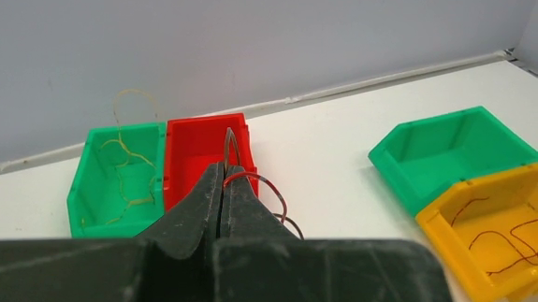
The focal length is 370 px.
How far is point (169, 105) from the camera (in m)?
0.674
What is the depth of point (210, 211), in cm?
9.5
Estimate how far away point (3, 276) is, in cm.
3.2
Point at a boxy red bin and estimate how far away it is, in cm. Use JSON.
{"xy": [194, 139], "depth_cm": 57.9}
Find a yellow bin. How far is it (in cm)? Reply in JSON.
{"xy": [480, 224], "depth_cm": 47.8}
